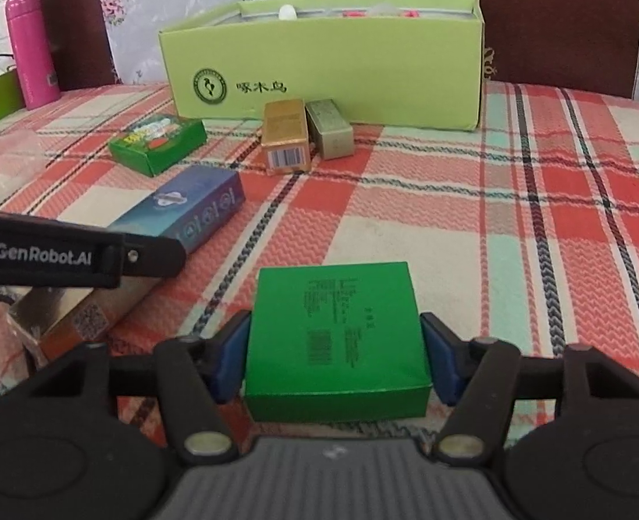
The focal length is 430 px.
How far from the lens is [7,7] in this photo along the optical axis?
448 millimetres

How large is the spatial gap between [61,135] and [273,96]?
25.4 cm

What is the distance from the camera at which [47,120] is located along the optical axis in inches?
17.93

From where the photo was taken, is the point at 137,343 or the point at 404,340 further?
the point at 137,343

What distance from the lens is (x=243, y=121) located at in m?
0.364

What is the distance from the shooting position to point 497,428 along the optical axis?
0.062 meters

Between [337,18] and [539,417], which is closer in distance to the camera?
[539,417]

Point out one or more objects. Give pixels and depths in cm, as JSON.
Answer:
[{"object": "pink bottle", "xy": [32, 49], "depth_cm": 50.1}, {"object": "plain green box", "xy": [336, 331], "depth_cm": 13.0}]

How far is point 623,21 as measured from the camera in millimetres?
322

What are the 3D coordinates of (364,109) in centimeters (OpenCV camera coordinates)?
(3.5, -11.8, 32.6)

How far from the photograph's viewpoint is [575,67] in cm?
37.5

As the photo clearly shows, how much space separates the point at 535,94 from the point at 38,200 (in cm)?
45.4

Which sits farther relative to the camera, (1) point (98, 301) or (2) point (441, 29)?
(2) point (441, 29)

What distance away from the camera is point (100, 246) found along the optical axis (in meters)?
0.125

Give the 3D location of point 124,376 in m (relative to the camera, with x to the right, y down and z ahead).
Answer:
(-0.042, 0.026, 0.085)

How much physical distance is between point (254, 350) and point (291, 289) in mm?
26

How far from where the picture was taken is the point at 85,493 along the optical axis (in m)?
0.045

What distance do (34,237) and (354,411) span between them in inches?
4.12
